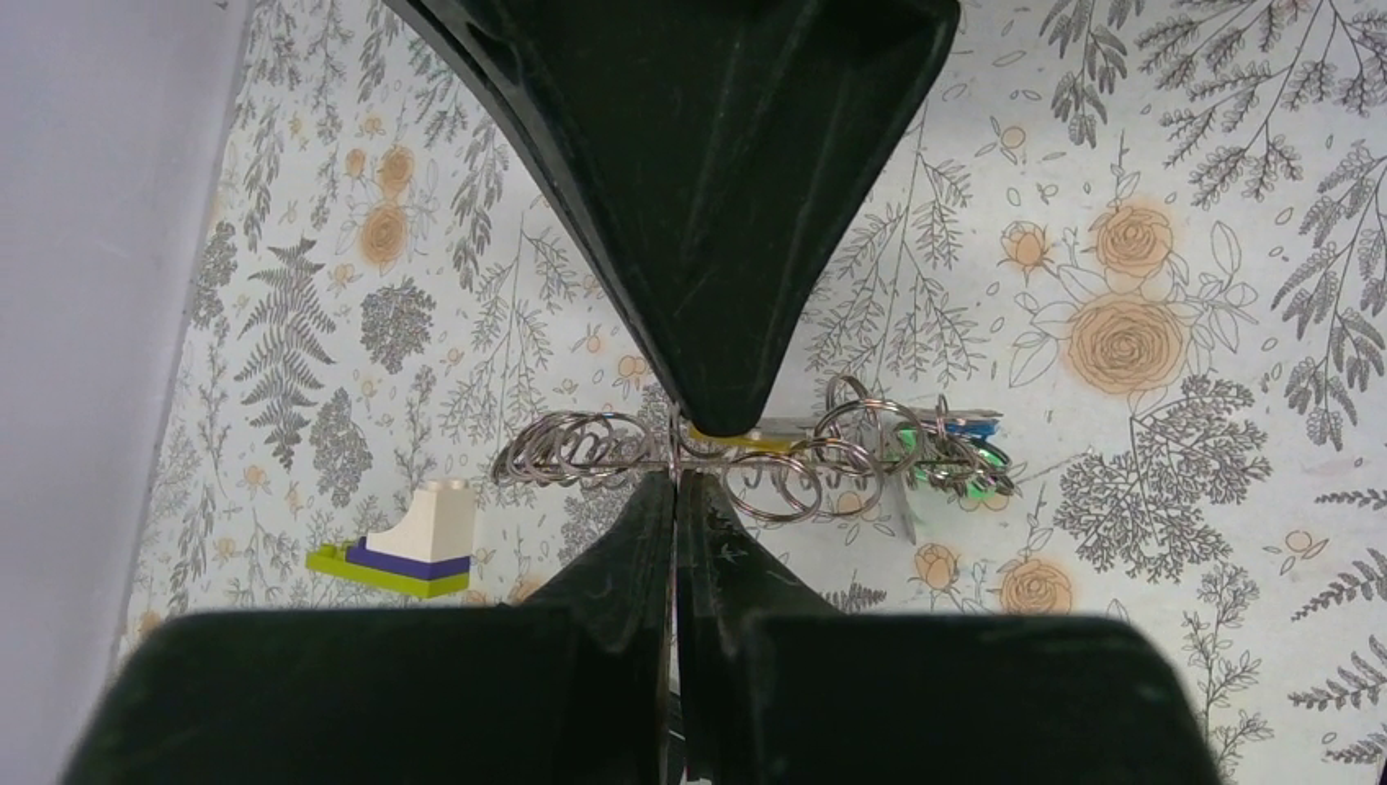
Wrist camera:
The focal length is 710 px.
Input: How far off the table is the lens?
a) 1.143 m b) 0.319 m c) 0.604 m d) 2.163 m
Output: b
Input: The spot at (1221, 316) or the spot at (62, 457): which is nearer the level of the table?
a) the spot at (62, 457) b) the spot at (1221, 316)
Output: b
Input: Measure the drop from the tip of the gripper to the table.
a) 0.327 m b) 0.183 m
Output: b
